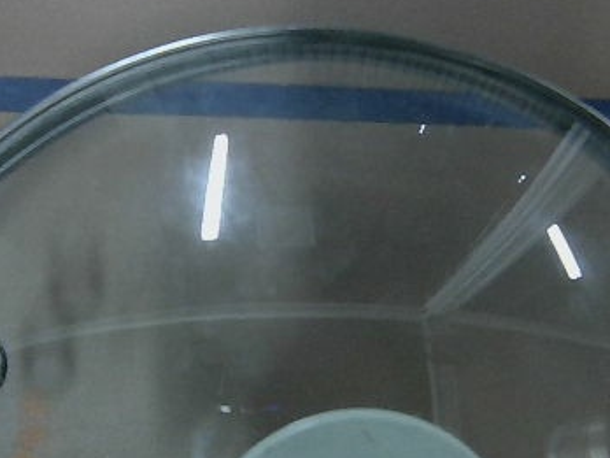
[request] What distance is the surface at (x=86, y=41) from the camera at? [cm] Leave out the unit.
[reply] 23.7
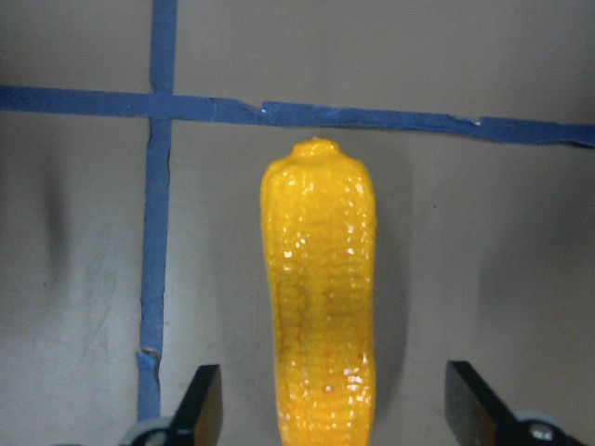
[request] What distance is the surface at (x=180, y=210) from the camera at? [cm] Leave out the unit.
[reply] 18.2
